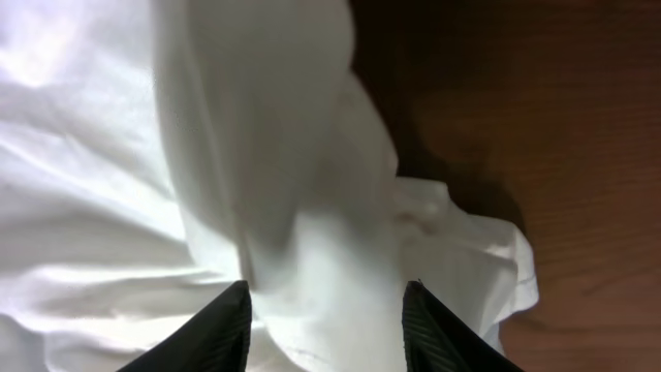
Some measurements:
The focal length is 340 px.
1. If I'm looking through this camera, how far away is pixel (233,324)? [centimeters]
7.7 centimeters
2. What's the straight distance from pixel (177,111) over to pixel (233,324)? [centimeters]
7.3 centimeters
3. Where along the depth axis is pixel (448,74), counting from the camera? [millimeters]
146 millimeters
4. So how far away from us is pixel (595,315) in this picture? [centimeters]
25.8 centimeters
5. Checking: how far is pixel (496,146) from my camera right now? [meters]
0.167 meters
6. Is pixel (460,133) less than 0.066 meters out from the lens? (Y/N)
N
